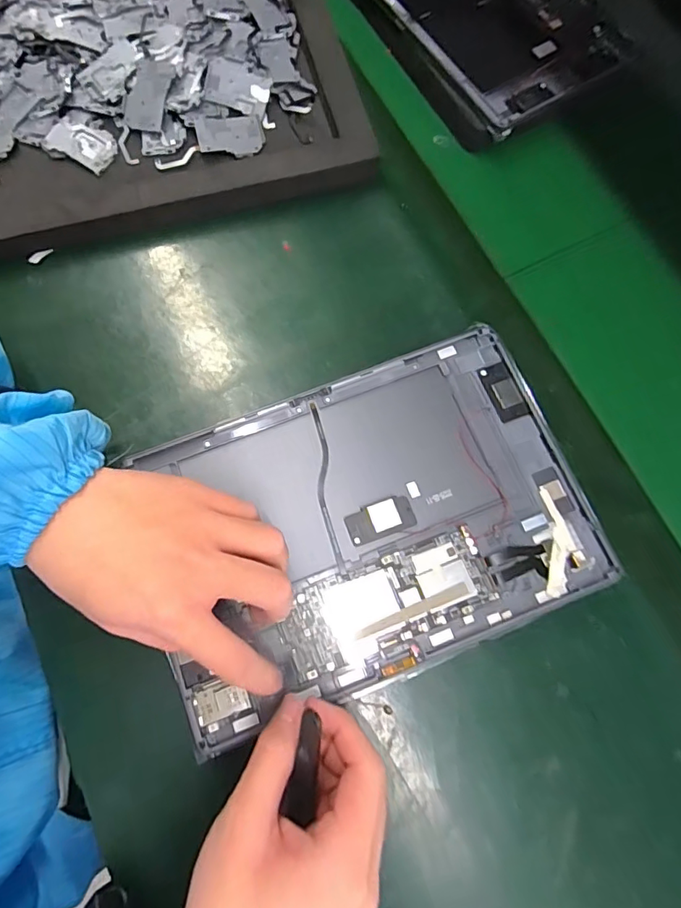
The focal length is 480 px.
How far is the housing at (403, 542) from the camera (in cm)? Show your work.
Endpoints: (168, 663), (582, 491)
True size ≈ 26.6 cm
Apparent size = √((582 - 168)² + (663 - 491)²) = 448 px
Depth = focal length × true size / apparent size = 480 × 26.6 / 448 = 28.5 cm
